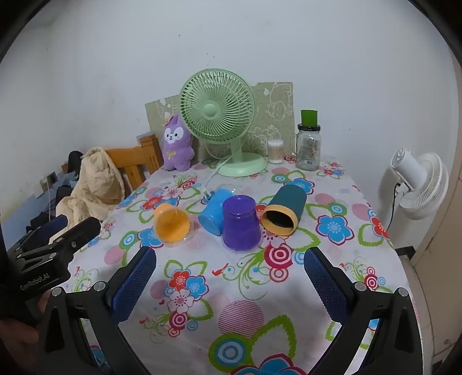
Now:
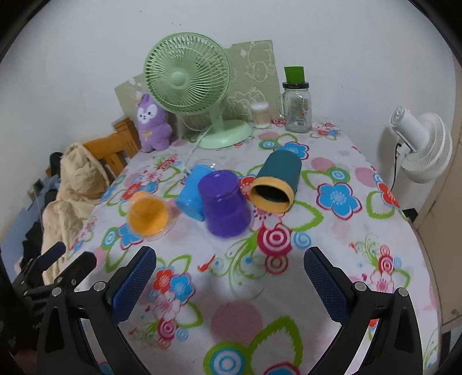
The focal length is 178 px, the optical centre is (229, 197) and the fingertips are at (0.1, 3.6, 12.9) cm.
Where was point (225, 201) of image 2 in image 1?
[244, 219]
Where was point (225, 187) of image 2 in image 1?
[245, 208]
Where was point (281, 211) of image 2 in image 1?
[285, 234]
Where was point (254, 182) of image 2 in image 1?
[266, 208]
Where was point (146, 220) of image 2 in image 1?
[168, 229]
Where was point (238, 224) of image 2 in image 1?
[250, 240]
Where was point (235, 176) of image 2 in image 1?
[253, 200]
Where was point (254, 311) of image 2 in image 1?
[257, 309]
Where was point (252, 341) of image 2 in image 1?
[254, 334]
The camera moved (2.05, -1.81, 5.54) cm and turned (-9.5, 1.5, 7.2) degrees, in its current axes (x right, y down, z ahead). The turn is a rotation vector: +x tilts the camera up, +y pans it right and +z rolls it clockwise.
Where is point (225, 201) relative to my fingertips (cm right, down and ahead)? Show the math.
In image 1: (244, 219)
Lens distortion: small
With the camera's turn undone = (244, 219) rotated by (9.5, -1.5, -7.2) degrees = (240, 188)
Disparity in x = 240 - 225 = 15 px
Pixels from centre = 240 - 229 = 11 px
Depth = (focal length · move right - pixels from centre · move ahead) / disparity = (178 · 2.05 - 11 · 5.54) / 15 = (364.9 - 60.94) / 15 = 303.96 / 15 = 20.3 cm
Right of the camera = (x - centre x) · depth / focal length = (225 - 229) · 20.3 / 178 = -0.5 cm
Down from the camera = (y - centre y) · depth / focal length = (201 - 197) · 20.3 / 178 = 0.5 cm
From the fingertips = (right, down, depth) - fingertips = (-0.5, 0.5, 20.3) - (0.1, 3.6, 12.9) = (-0.6, -3.1, 7.4) cm
Between the fingers? no
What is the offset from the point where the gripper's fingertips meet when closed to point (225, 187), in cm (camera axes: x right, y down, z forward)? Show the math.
In image 1: (245, 208)
Lens distortion: small
With the camera's turn undone = (245, 208) rotated by (9.5, -1.5, -7.2) degrees = (240, 177)
Disparity in x = 240 - 225 = 15 px
Pixels from centre = 240 - 229 = 11 px
Depth = (focal length · move right - pixels from centre · move ahead) / disparity = (178 · 2.05 - 11 · 5.54) / 15 = (364.9 - 60.94) / 15 = 303.96 / 15 = 20.3 cm
Right of the camera = (x - centre x) · depth / focal length = (225 - 229) · 20.3 / 178 = -0.5 cm
Down from the camera = (y - centre y) · depth / focal length = (187 - 197) · 20.3 / 178 = -1.1 cm
From the fingertips = (right, down, depth) - fingertips = (-0.5, -1.1, 20.3) - (0.1, 3.6, 12.9) = (-0.6, -4.7, 7.4) cm
Between the fingers? no
